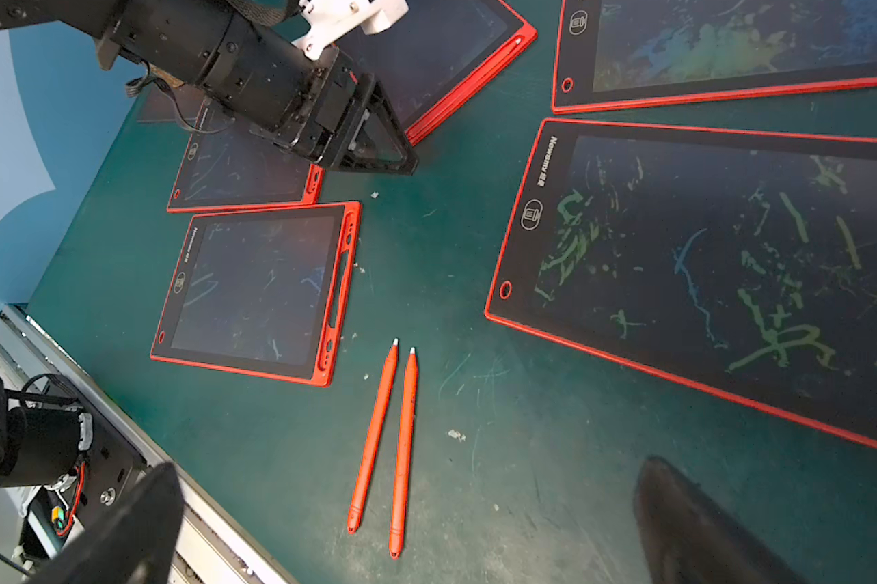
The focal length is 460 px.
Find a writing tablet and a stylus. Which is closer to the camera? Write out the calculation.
Writing tablet: pixel (768, 268), depth ≈ 24.6 cm
Stylus: pixel (390, 365), depth ≈ 33.2 cm
Depths: 24.6 < 33.2
Closer: writing tablet
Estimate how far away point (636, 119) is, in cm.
31.0
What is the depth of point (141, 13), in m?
0.245
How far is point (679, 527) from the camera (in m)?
0.085
